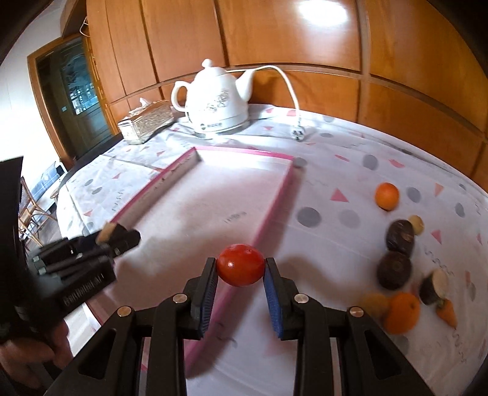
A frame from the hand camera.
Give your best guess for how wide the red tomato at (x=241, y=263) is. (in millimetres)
30
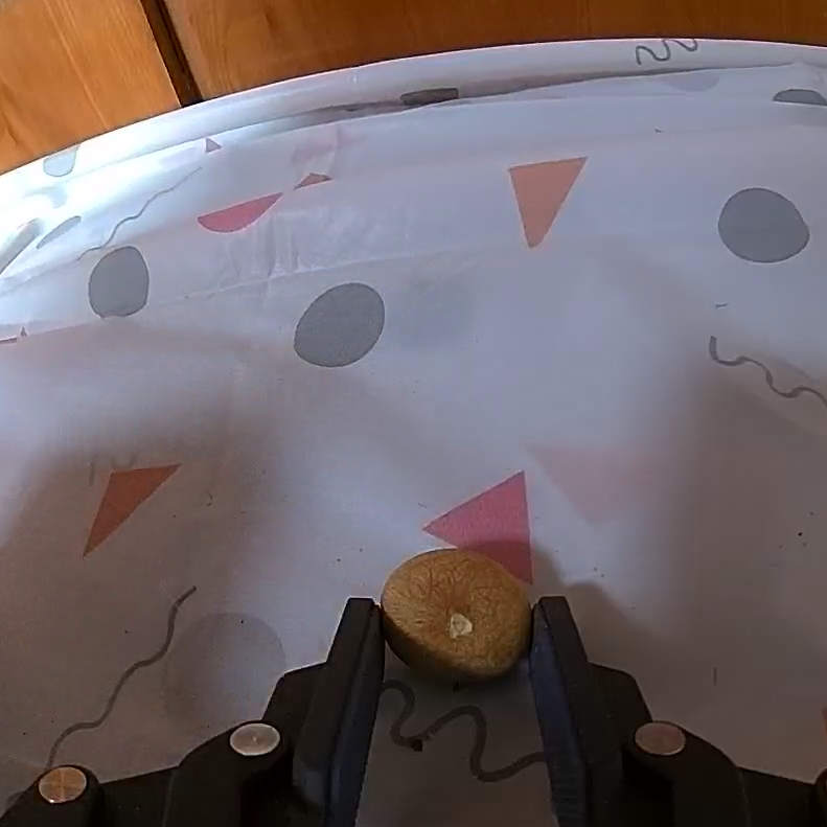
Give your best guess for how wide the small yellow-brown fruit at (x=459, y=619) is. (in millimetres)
26
